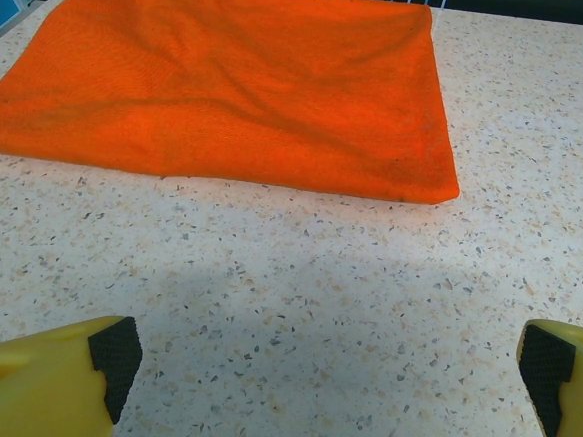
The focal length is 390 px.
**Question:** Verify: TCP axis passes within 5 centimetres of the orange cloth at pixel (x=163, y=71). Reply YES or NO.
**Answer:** NO

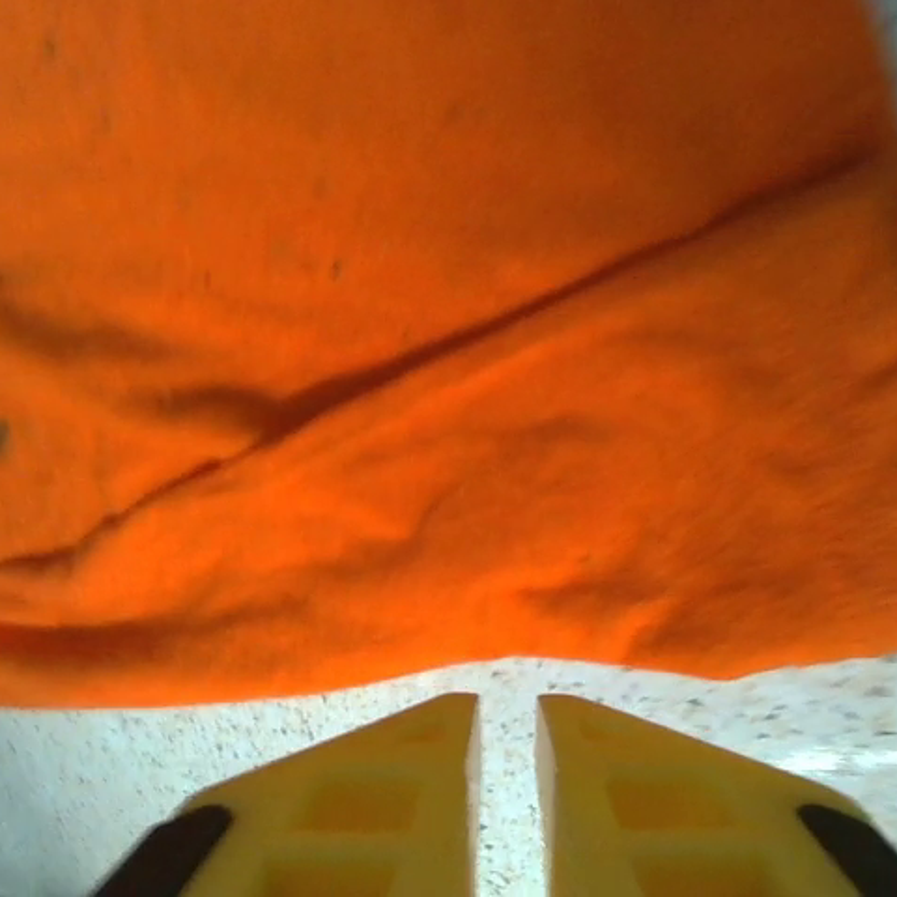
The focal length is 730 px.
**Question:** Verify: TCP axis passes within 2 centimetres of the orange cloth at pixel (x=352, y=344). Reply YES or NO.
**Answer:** NO

